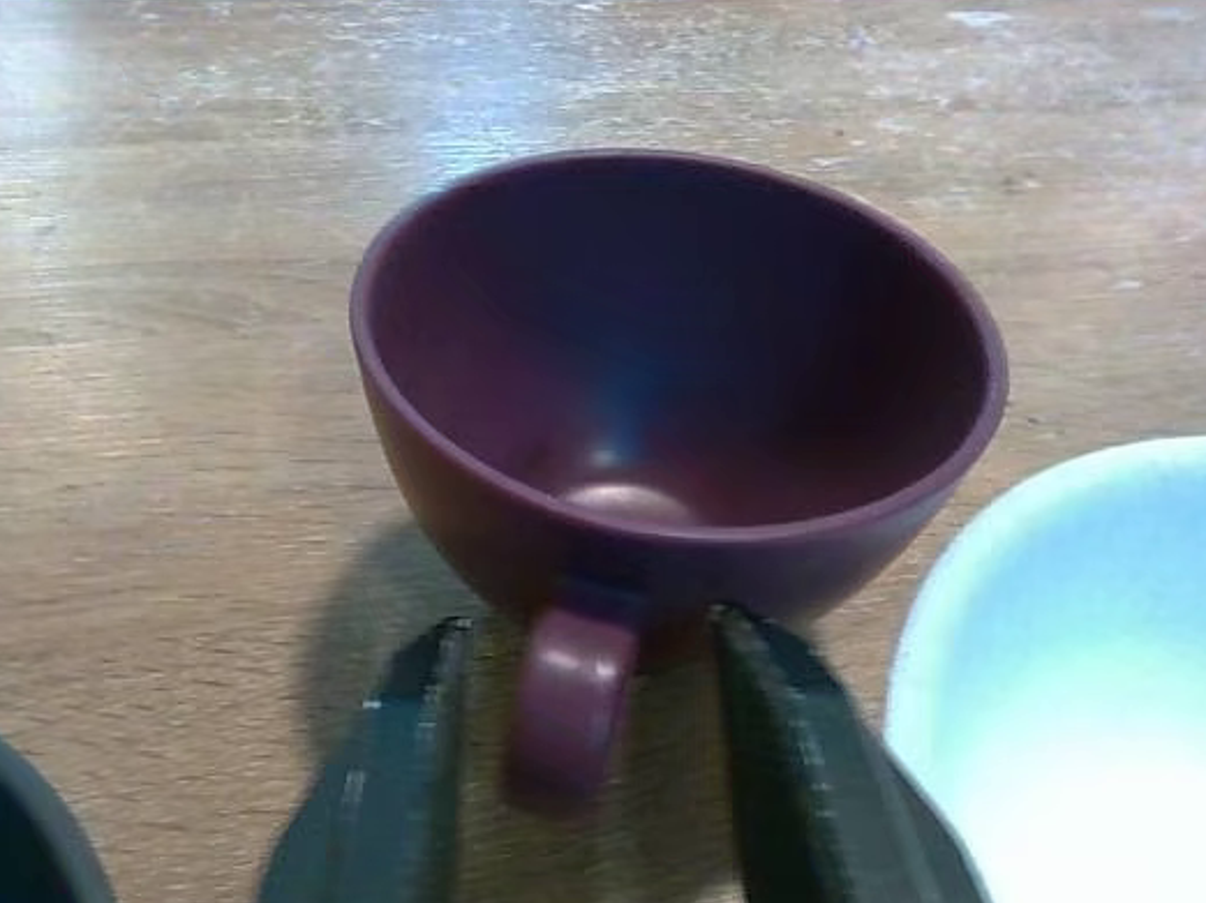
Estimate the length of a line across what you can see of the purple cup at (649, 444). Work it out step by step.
Actual span ≈ 8.6 cm
Endpoints: (422, 527), (993, 320)
Span in the image = √((993 - 422)² + (527 - 320)²) = 607 px
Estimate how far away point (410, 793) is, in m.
0.076
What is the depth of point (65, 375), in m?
0.234
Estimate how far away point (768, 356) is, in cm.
18.4
